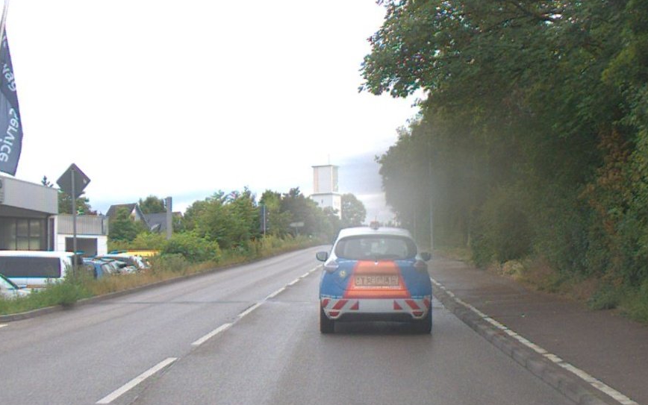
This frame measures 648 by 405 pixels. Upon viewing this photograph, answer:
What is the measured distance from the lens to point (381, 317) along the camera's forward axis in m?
17.2

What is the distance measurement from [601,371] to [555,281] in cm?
1391

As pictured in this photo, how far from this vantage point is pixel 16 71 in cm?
2620

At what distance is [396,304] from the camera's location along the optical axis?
671 inches

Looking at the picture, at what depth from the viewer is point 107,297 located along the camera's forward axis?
27.6 m

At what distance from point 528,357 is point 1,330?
353 inches

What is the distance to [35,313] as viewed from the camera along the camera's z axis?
21.6 m

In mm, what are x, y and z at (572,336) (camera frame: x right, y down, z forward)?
(3244, 1678, 15684)

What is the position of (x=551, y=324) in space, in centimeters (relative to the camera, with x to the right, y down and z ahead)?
(337, 172, 1777)

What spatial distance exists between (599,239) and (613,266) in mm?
2384

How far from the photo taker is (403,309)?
675 inches

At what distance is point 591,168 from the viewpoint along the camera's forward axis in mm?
25357

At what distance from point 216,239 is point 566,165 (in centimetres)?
3276

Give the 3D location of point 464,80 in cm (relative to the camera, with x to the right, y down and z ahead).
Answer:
(265, -219, 2265)

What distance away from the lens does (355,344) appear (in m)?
16.8

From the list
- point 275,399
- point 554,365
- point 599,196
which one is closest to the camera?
point 275,399

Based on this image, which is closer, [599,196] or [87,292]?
[599,196]

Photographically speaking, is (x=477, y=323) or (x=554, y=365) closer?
(x=554, y=365)

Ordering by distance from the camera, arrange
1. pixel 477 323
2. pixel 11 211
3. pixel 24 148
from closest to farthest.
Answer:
pixel 477 323
pixel 24 148
pixel 11 211

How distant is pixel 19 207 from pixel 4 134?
39431 millimetres

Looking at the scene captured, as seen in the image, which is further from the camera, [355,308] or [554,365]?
[355,308]

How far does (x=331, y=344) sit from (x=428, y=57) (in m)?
9.56

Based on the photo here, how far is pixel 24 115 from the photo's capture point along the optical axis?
26.0m
